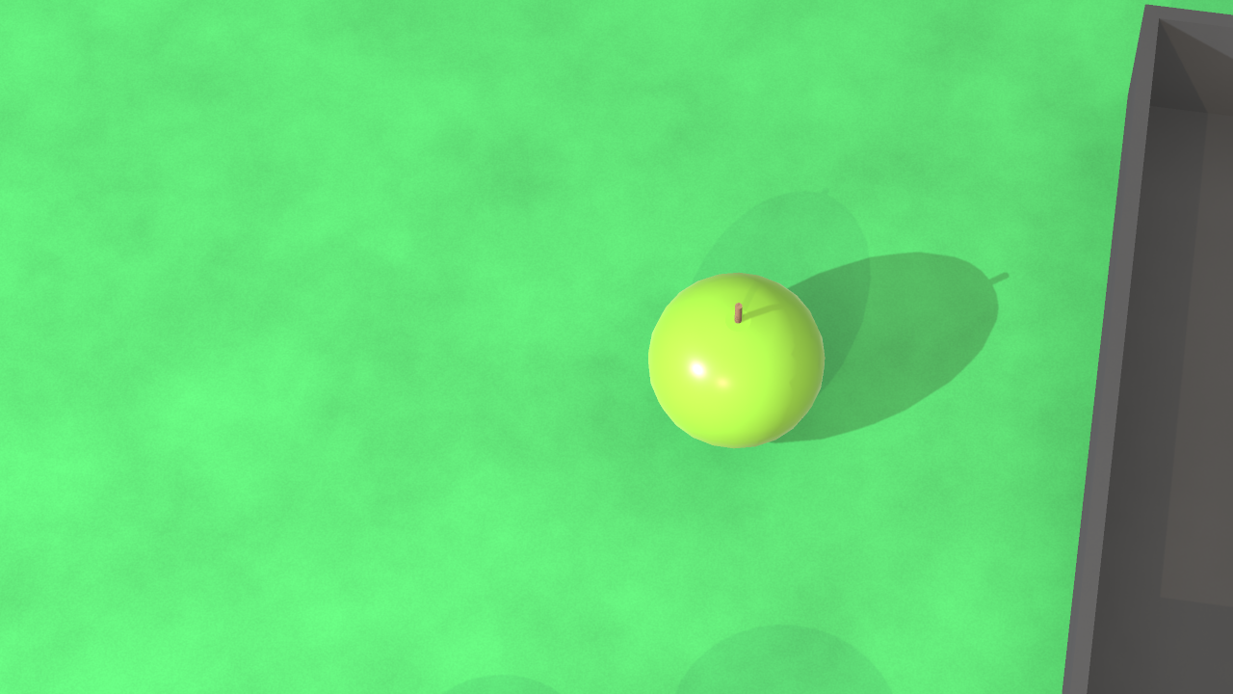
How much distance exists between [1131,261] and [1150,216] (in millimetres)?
80

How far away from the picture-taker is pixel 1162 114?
1.535m

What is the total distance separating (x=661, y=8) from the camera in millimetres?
1563

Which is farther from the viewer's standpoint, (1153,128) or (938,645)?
(1153,128)

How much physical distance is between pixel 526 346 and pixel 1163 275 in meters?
0.234

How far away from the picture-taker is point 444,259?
1.510m

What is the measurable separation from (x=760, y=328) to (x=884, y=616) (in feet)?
0.361

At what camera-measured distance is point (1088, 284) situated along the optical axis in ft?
4.932

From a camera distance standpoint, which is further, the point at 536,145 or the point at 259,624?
the point at 536,145

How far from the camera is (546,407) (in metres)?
1.480

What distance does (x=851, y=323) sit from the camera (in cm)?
149.6

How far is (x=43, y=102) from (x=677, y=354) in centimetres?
27.7

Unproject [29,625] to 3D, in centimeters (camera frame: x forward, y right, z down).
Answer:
(143.9, -20.5, 9.7)

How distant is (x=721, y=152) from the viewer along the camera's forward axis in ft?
5.026

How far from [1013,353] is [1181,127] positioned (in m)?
0.115

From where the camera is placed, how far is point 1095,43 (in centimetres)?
155.4

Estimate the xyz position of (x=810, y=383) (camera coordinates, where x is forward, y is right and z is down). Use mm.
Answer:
(1440, 68, 13)

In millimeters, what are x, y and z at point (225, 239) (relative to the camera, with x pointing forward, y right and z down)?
(1515, -144, -40)

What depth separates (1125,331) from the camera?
4.890 feet

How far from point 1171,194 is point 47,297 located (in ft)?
1.360
